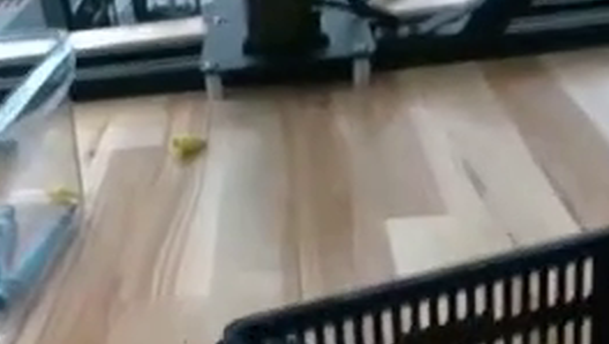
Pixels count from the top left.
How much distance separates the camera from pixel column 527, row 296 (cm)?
28 centimetres

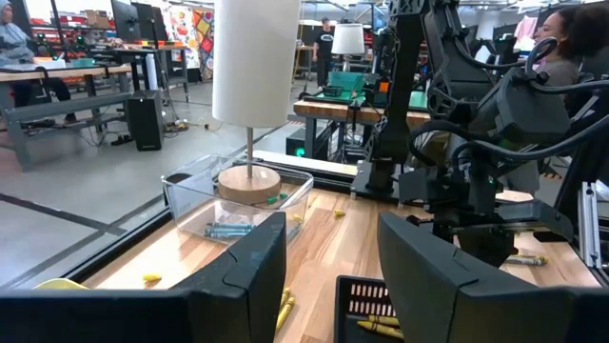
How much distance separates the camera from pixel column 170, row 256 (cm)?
50 centimetres

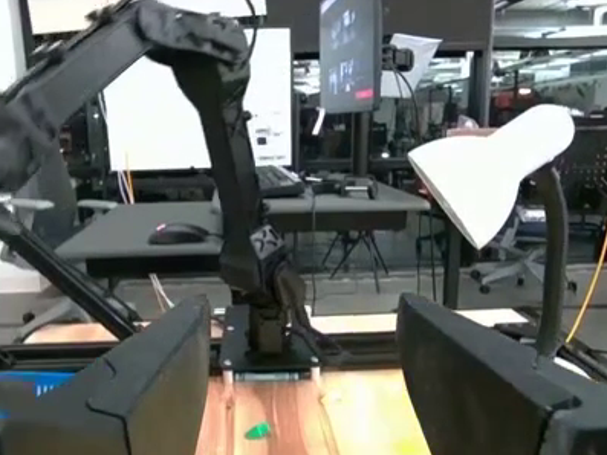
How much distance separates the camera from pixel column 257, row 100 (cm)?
308 centimetres

